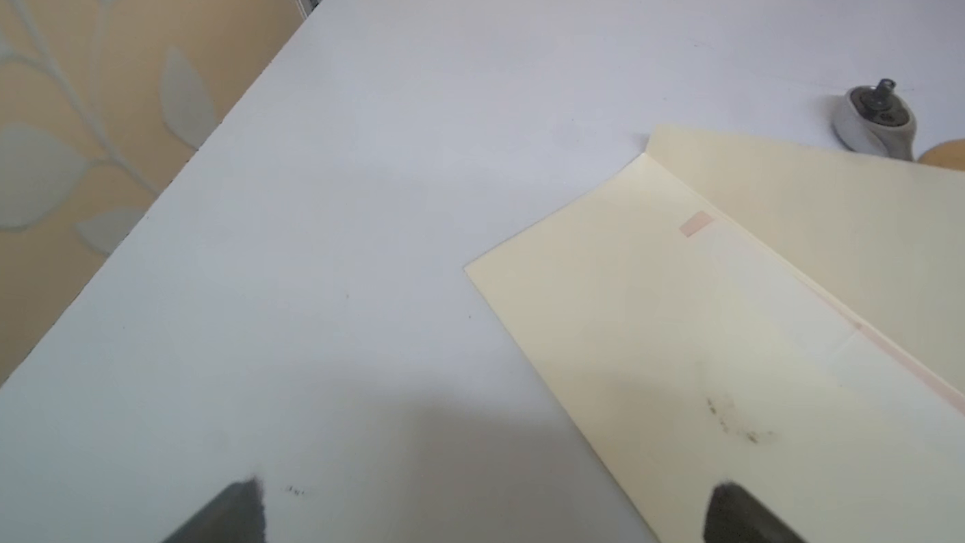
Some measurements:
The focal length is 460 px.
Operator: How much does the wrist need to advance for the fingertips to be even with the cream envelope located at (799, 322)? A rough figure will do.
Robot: 8 cm.
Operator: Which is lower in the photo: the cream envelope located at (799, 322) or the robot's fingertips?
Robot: The robot's fingertips.
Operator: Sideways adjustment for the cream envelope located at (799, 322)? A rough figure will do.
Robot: 12 cm to the right.
